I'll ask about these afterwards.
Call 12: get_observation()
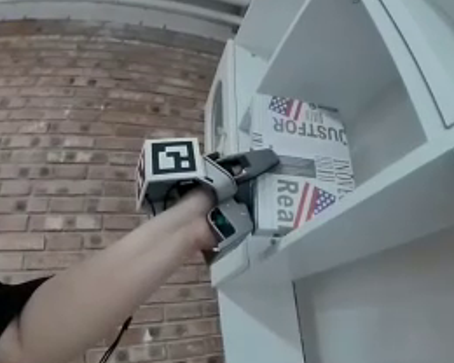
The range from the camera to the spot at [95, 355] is 26.0 inches.
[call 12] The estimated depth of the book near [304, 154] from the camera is 16.4 inches.
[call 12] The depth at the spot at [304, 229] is 12.0 inches.
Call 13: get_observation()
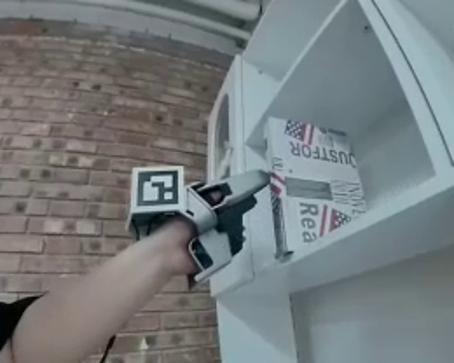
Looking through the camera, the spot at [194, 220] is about 12.8 inches away.
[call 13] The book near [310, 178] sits 16.8 inches from the camera.
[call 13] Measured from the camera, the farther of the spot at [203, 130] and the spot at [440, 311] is the spot at [203, 130].
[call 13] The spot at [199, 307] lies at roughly 31.7 inches from the camera.
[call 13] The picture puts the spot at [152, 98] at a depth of 45.9 inches.
